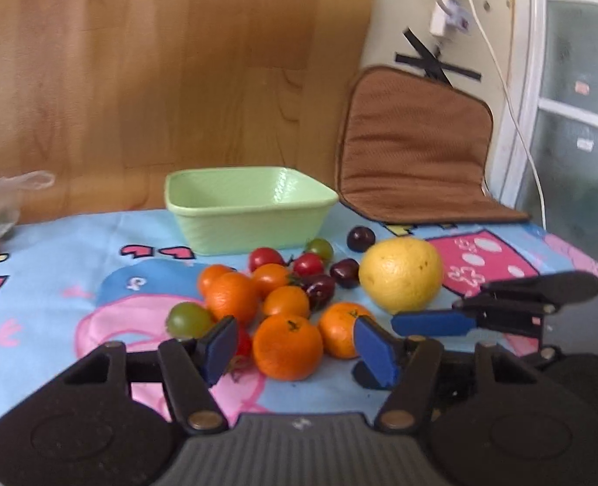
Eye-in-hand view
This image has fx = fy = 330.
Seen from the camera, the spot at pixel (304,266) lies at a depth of 269 millimetres.
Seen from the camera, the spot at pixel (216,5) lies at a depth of 335 millimetres.
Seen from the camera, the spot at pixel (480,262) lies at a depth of 334 millimetres.
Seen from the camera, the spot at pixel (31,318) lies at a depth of 186 millimetres.
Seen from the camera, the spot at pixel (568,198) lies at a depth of 506 millimetres.
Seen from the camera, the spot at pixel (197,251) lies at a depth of 306 millimetres.
